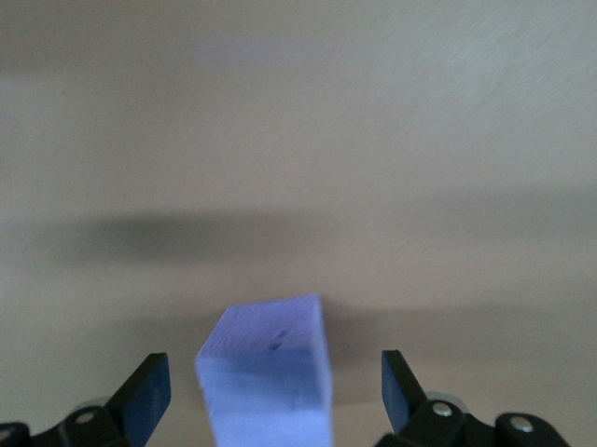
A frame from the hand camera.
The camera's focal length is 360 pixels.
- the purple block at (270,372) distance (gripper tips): 0.8 centimetres.
